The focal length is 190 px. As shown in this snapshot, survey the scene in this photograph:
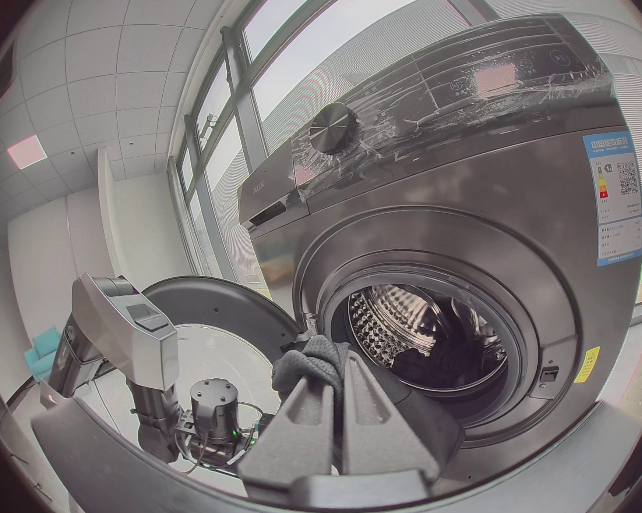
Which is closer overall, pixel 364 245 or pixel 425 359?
pixel 364 245

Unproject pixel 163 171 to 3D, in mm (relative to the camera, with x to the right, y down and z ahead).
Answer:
(-3129, -1638, 2942)

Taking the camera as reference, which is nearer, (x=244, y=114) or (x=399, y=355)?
(x=399, y=355)

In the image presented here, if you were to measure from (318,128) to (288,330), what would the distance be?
323 millimetres

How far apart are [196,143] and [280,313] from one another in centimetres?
301.9

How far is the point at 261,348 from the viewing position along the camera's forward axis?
0.33m

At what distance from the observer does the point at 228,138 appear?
1598 mm

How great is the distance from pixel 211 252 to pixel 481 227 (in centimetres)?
308.9

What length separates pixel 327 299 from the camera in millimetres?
303

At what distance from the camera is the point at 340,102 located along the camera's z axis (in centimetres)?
18.0

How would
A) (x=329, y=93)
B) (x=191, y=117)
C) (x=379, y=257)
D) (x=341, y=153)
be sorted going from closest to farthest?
(x=341, y=153) < (x=379, y=257) < (x=329, y=93) < (x=191, y=117)

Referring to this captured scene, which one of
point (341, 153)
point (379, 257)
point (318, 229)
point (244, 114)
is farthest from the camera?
point (244, 114)

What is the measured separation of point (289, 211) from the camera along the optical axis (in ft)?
0.93

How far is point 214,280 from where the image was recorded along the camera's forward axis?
1.058 feet

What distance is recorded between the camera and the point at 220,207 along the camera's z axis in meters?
2.15

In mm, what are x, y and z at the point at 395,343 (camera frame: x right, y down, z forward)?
(227, 271, 532)

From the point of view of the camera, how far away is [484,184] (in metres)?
0.12

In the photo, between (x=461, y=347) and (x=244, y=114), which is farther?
(x=244, y=114)

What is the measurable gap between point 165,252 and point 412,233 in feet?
12.75

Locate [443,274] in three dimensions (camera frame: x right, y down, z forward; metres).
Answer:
(0.124, 0.019, 0.171)

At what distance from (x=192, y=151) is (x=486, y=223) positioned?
3186 mm

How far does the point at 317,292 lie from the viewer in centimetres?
31.9

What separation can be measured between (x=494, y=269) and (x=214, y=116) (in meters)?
2.45
